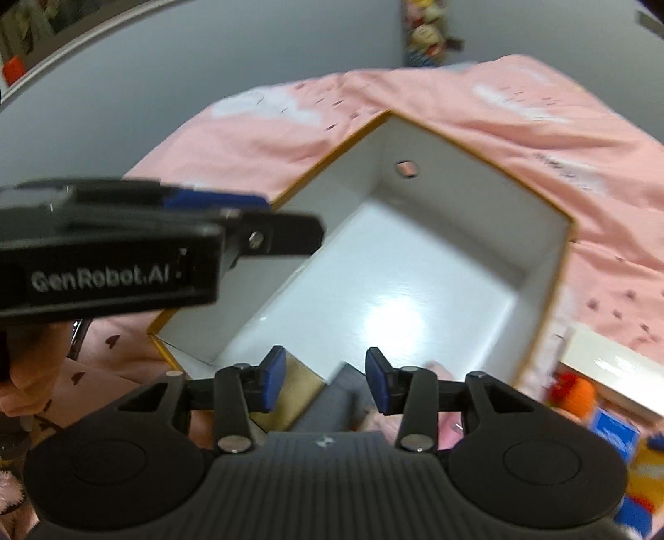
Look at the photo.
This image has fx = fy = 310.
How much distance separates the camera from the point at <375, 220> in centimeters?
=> 37.6
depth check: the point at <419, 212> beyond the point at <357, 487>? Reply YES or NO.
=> YES.
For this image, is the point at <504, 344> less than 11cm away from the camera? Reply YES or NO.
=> NO.
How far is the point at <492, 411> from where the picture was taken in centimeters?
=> 6.2
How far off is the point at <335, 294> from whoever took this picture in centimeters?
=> 33.5
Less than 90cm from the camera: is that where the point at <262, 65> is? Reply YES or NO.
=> NO.
